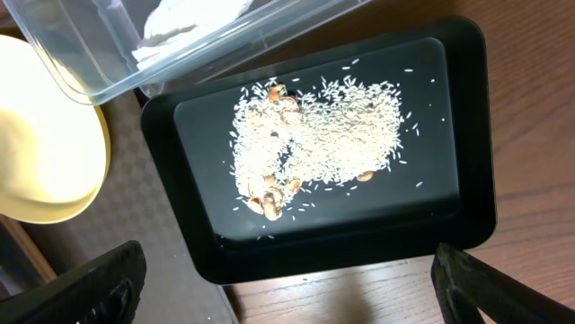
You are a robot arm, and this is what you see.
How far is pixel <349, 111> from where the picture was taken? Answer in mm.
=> about 259 mm
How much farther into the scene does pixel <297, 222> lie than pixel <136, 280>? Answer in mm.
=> about 209 mm
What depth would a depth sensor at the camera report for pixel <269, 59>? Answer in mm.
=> about 257 mm
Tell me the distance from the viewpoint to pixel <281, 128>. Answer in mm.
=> about 270 mm
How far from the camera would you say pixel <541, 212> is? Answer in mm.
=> about 273 mm
